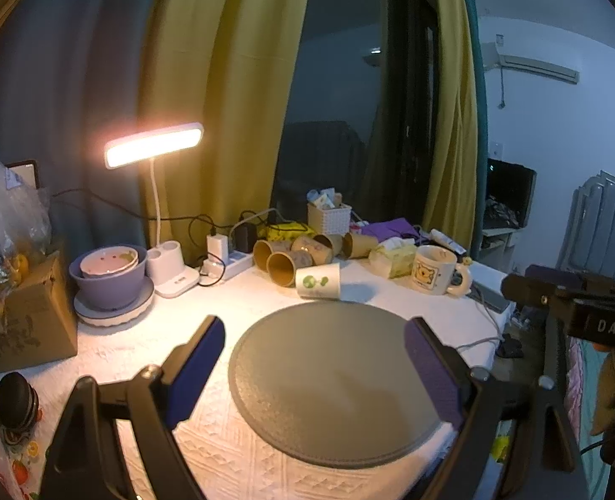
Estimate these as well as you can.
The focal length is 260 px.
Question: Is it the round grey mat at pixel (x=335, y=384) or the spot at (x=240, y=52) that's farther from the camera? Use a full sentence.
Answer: For the round grey mat at pixel (x=335, y=384) versus the spot at (x=240, y=52), the deeper object is the spot at (x=240, y=52).

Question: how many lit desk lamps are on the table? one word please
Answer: one

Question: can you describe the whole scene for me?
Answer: a gripper reaches over a table with a white cloth and a round grey mat in the middle. behind the mat are several paper cups lying on their sides, a patterned mug, a lit desk lamp and some stacked bowls. yellow and grey curtains hang at the back, and an air conditioner is on the wall to the right.

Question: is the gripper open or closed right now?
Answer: it's open

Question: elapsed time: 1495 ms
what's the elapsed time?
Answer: 1495 ms

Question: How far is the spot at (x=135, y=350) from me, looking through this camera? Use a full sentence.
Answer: The camera sees the spot at (x=135, y=350) at a depth of 30 cm.

